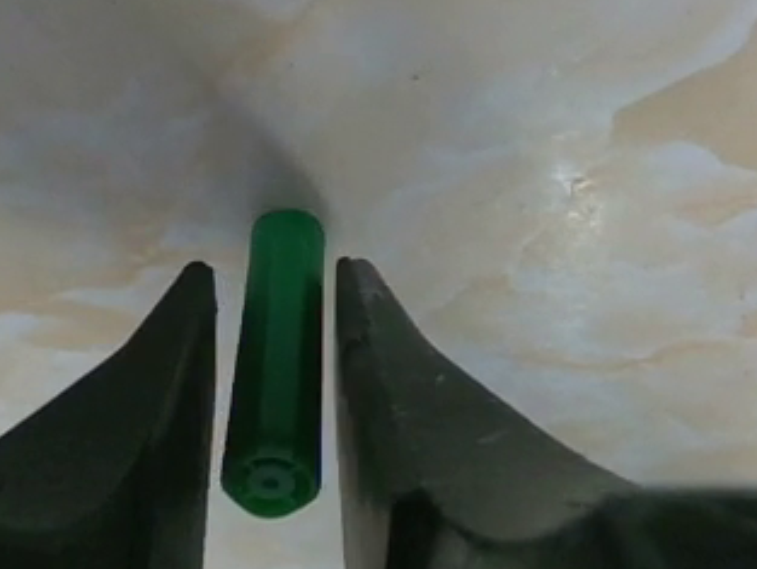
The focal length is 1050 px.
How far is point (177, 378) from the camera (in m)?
0.099
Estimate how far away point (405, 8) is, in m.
0.123
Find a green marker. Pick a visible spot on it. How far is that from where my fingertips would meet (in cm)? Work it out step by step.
Where the fingertips would meet: pixel (278, 286), depth ~ 14.9 cm
Green marker: pixel (279, 366), depth ~ 13.1 cm
Ahead = object depth - fingertip depth = 13.1 - 14.9 = -1.8 cm
Right of the fingertips ~ 0.0 cm
Down from the fingertips ~ 0.8 cm
Distance = sqrt(ahead**2 + right**2 + down**2) = sqrt((-1.8)**2 + 0.0**2 + 0.8**2) = 2.0 cm
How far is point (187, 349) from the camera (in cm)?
10.8
